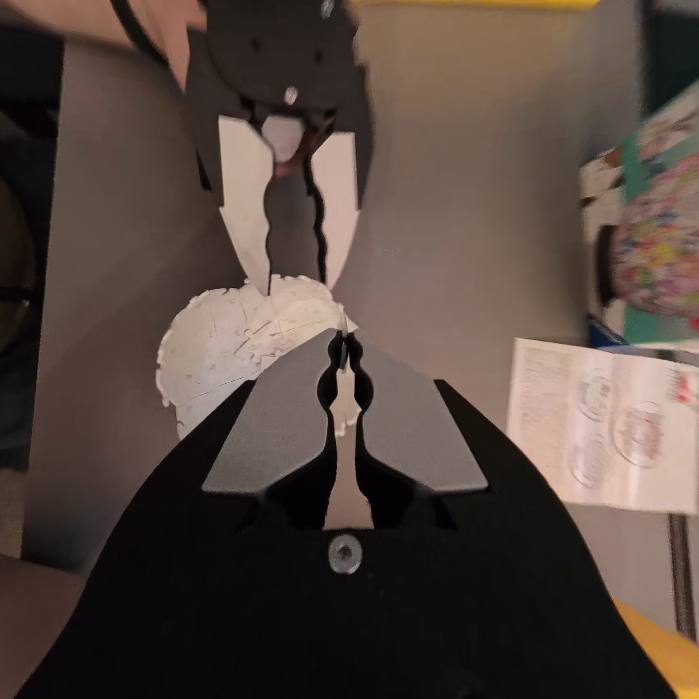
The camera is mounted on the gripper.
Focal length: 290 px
Determine whether the point at (164, 379) is positioned at a distance of less than 100 mm from the camera.
=> no
How far is the point at (487, 395) located from the point at (192, 676) (millimetres)?
=> 287 mm
how about the point at (525, 8), is it farther than 180 mm from the camera
=> yes
The point at (192, 676) vs the point at (309, 350), which is nearer the lens?
=> the point at (192, 676)
Would you say the point at (104, 157) lies more than 200 mm from where the camera is?
=> yes
